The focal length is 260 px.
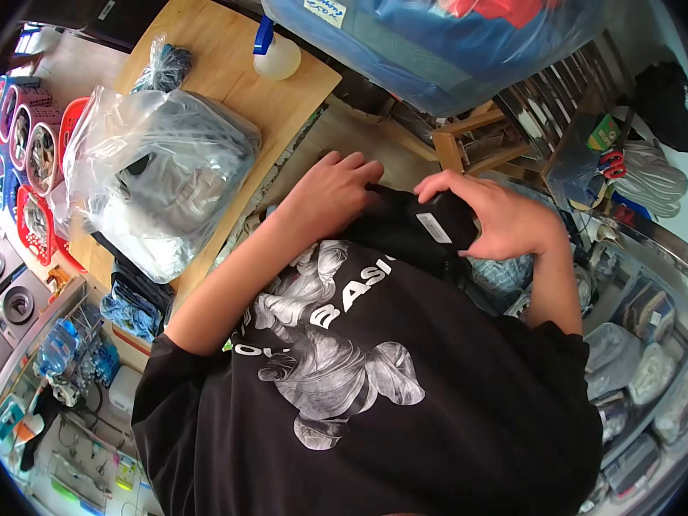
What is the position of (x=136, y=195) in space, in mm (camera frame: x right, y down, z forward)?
(-415, -121, 393)

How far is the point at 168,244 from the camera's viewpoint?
45.4 centimetres

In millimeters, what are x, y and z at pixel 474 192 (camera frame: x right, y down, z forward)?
(136, -68, 245)

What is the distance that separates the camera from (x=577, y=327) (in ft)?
0.782

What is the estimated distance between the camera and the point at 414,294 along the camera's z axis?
0.223 metres

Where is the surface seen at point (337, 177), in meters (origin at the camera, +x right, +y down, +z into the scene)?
(-0.009, -0.099, 0.313)

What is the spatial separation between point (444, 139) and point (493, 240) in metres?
0.429

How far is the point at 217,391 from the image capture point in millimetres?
227

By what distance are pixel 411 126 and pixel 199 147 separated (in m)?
0.742

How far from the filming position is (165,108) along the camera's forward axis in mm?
326

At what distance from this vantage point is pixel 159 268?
1.624 ft

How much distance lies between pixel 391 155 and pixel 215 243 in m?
1.062

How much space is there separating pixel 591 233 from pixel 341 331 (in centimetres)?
96.5

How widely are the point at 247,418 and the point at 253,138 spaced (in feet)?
1.614

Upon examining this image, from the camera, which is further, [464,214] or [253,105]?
[253,105]

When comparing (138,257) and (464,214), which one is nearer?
(464,214)

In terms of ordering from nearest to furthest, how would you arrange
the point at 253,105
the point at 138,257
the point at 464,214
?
the point at 464,214, the point at 138,257, the point at 253,105

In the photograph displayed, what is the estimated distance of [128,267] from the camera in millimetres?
601

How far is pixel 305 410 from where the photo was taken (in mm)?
174

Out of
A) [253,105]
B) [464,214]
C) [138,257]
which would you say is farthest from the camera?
[253,105]

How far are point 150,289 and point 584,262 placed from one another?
1822mm

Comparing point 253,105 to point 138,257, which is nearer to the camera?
point 138,257

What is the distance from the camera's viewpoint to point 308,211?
0.299m
